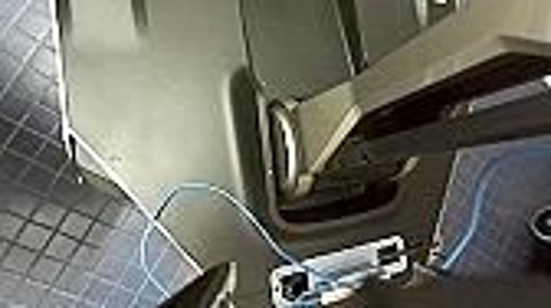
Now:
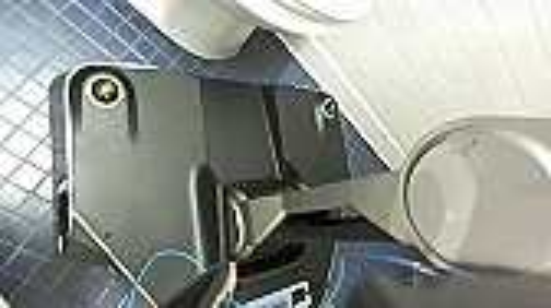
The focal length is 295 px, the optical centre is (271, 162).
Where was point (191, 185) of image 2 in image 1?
[225, 96]
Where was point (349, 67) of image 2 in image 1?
out of view
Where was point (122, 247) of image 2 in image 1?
[135, 175]
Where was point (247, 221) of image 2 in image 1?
[300, 138]
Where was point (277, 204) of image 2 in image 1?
[342, 101]
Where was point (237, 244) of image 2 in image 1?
[288, 173]
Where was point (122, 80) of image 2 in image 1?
out of view
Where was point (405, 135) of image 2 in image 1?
out of view
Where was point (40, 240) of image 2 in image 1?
hidden
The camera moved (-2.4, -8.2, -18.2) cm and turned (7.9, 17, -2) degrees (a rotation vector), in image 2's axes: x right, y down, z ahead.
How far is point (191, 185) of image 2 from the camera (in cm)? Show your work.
Match in image 1: (225, 96)
Lens distortion: small
Without the rotation = (225, 96) rotated by (-7.9, -17, 2) degrees = (132, 130)
Shift in x = 132 - 191 = -59 px
Pixels from centre = 132 - 271 = -139 px
Depth = (focal length * move right - pixels from centre * move ahead) / shift = (295 * (-2.4) - (-139) * (-18.2)) / (-59) = (-708 - 2529.8) / (-59) = -3237.8 / (-59) = 54.9 cm
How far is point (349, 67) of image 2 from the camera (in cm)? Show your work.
Match in image 1: out of view, so can't triangulate
Depth by eye ≈ 110.3 cm
